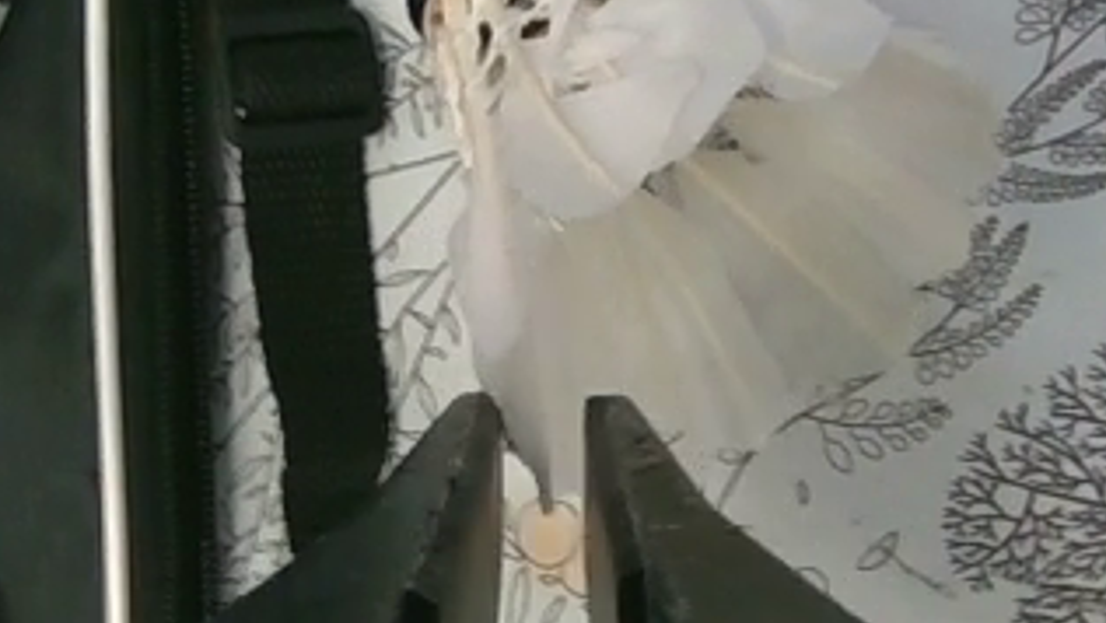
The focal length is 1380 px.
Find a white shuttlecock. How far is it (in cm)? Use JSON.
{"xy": [726, 173], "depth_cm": 16.3}
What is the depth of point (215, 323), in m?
0.212
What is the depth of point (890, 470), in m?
0.172
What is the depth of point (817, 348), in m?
0.172
